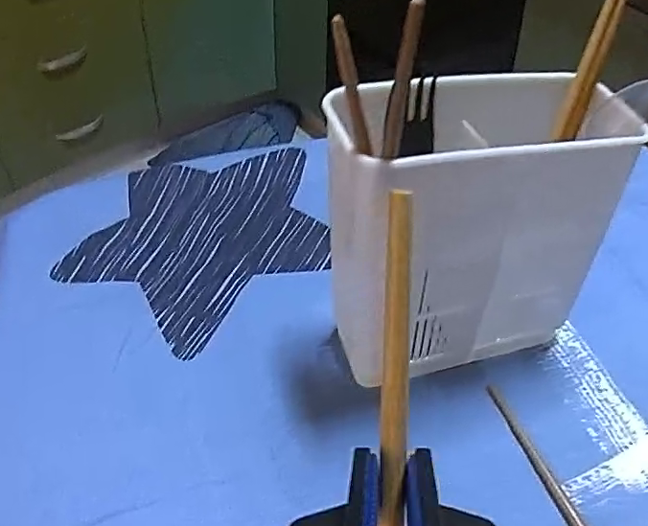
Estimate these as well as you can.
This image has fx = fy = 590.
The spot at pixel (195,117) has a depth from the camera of one hundred seventy-nine centimetres.
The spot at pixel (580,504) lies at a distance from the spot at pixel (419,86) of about twenty-three centimetres.
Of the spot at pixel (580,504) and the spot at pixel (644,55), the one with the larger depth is the spot at pixel (644,55).
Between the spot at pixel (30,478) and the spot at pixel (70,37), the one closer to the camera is the spot at pixel (30,478).
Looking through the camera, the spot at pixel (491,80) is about twenty-seven centimetres away.
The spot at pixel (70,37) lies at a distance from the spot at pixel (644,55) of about one hundred thirty-two centimetres.
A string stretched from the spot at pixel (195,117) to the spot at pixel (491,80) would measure one hundred sixty-three centimetres.
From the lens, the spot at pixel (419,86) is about twenty-seven centimetres away.
